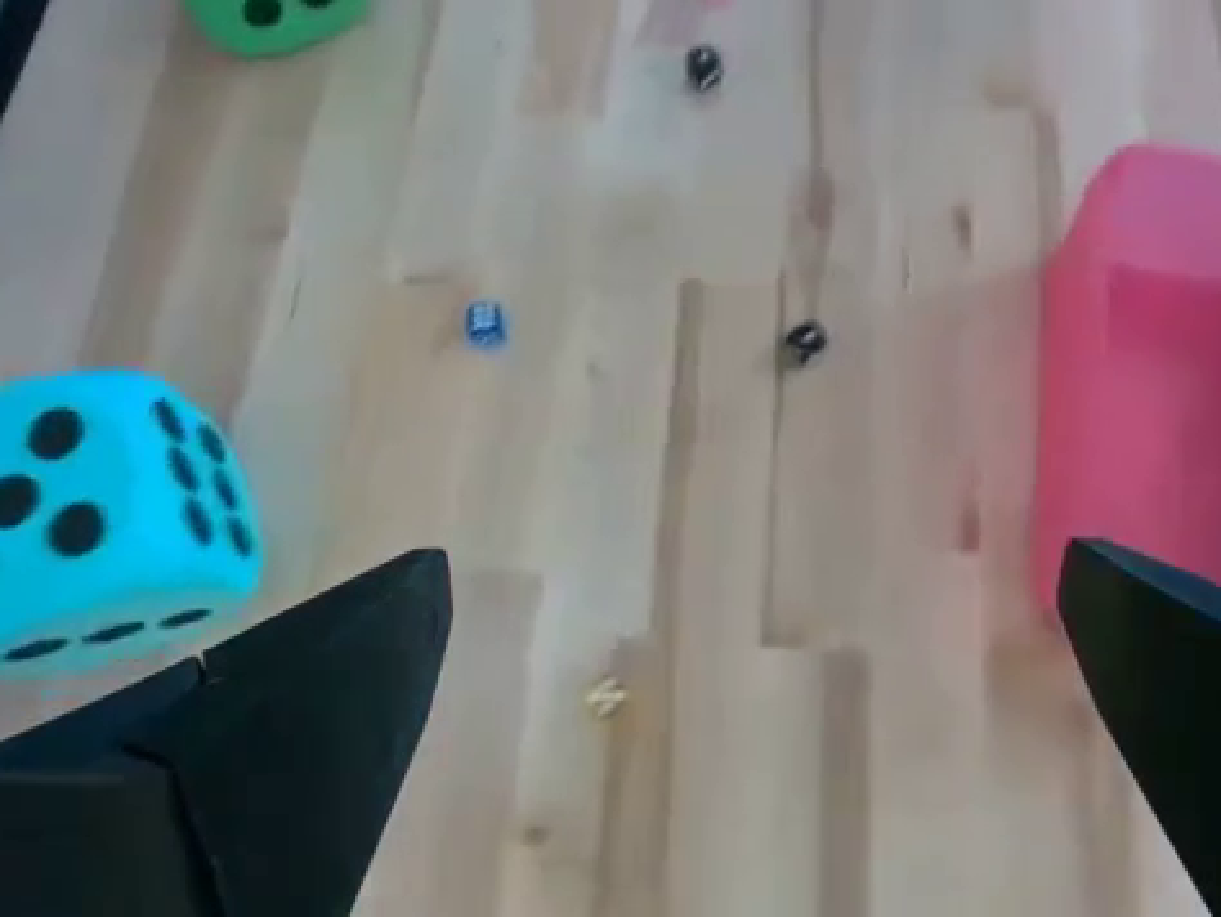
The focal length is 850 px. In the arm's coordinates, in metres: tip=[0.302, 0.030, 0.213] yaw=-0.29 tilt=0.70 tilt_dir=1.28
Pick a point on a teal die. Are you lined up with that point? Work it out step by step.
Teal die: pixel (68, 521)
Going straight down, the gripper lands at: (729, 698)
Error right in the image ≈ -0.203 m
Error up in the image ≈ 0.046 m
Image right, in the arm's axes = (cos(yaw), sin(yaw)) = (cos(-0.29), sin(-0.29)) = (0.958, -0.286)
Image up, in the arm's axes = (-sin(yaw), cos(yaw)) = (0.286, 0.958)
Move = error right * image right + error up * image up = -0.203 * (0.958, -0.286) + 0.046 * (0.286, 0.958) = (-0.181, 0.102) m
New position = tip + move = (0.302, 0.030) + (-0.181, 0.102) = (0.121, 0.132) m
Length of the move = sqrt((-0.181)^2 + 0.102^2) = 0.208 m
Lined up (within 0.02 m)? 0.208 >= 0.02, so no
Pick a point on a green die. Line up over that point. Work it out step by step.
Green die: pixel (284, 29)
Going straight down, the gripper lands at: (729, 698)
Error right in the image ≈ -0.204 m
Error up in the image ≈ 0.296 m
Image right, in the arm's axes = (cos(yaw), sin(yaw)) = (cos(-0.29), sin(-0.29)) = (0.958, -0.286)
Image up, in the arm's axes = (-sin(yaw), cos(yaw)) = (0.286, 0.958)
Move = error right * image right + error up * image up = -0.204 * (0.958, -0.286) + 0.296 * (0.286, 0.958) = (-0.111, 0.342) m
New position = tip + move = (0.302, 0.030) + (-0.111, 0.342) = (0.191, 0.372) m
Length of the move = sqrt((-0.111)^2 + 0.342^2) = 0.360 m
Lined up before the move (within 0.02 m)? 0.360 >= 0.02, so no
